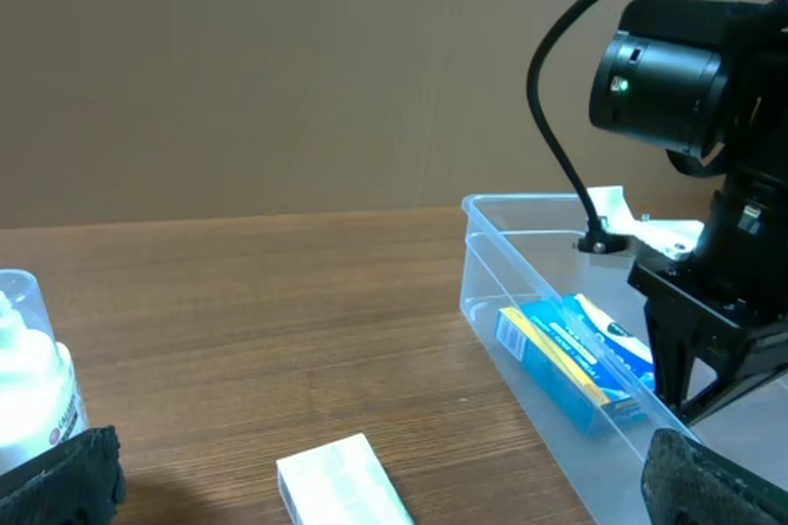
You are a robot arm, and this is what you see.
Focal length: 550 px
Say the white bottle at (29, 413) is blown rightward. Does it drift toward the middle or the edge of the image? the middle
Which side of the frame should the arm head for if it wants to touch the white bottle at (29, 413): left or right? left
